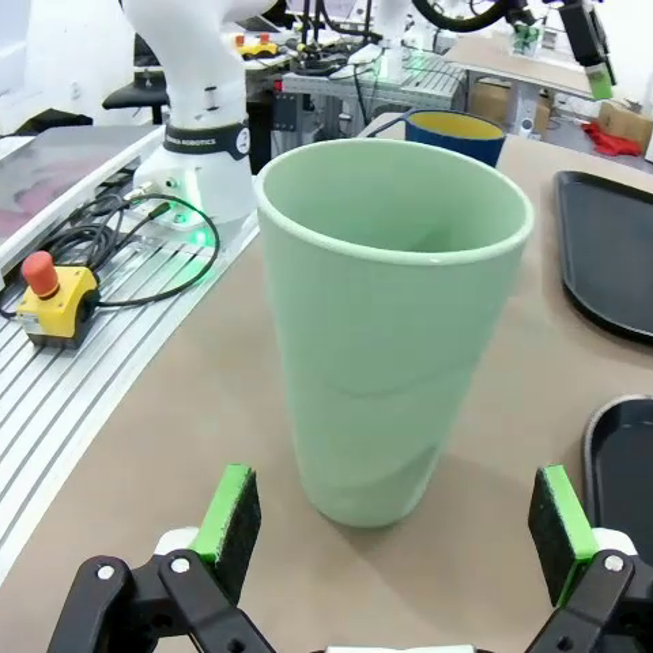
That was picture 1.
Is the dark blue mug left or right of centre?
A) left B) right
B) right

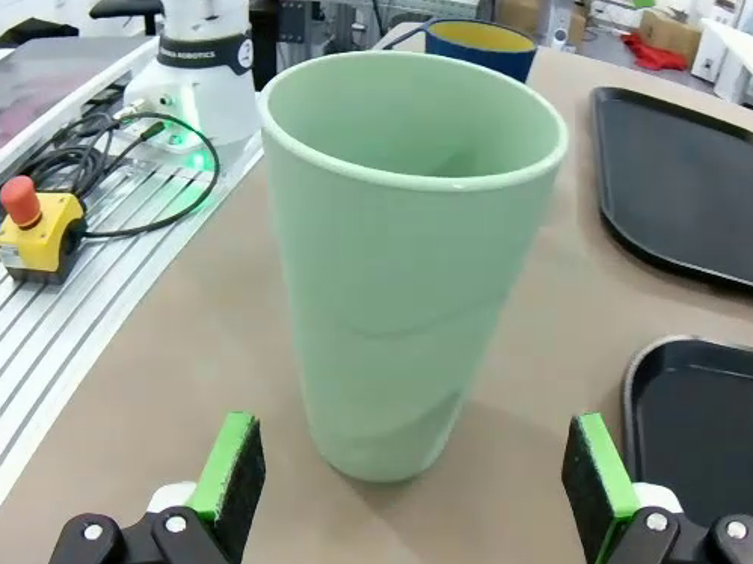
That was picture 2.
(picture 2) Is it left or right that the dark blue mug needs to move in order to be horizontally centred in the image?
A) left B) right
A) left

